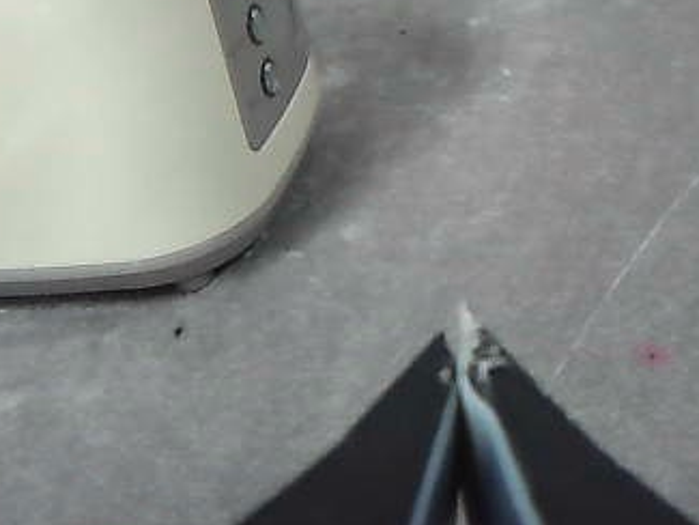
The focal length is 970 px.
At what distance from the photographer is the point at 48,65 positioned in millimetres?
299

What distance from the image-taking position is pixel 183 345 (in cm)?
34.2

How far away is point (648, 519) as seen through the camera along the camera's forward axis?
0.084 metres

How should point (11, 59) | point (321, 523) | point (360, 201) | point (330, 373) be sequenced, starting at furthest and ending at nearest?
point (360, 201), point (330, 373), point (11, 59), point (321, 523)

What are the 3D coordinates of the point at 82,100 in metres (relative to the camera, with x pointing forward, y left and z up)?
(0.307, 0.081, 0.050)

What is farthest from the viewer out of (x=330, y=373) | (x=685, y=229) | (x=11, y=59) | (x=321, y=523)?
(x=685, y=229)

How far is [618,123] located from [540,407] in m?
0.327

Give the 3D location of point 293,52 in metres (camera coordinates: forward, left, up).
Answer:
(0.379, 0.022, 0.082)

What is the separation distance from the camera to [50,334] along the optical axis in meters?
0.360

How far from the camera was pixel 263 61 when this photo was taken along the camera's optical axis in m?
0.352

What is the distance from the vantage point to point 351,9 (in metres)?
0.553

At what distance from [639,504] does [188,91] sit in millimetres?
255

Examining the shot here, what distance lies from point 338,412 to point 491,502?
205 mm

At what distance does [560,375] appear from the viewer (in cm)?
30.0

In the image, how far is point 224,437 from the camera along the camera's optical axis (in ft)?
1.001

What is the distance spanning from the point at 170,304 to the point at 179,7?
0.112 m

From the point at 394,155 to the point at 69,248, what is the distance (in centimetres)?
14.1

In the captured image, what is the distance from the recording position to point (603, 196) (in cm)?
36.8

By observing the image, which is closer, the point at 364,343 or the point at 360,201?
the point at 364,343

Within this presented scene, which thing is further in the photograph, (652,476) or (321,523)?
(652,476)

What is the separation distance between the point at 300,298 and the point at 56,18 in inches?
4.90

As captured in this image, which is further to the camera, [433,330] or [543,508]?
[433,330]

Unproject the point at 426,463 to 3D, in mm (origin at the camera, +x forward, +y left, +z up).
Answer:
(96, -8, -19)
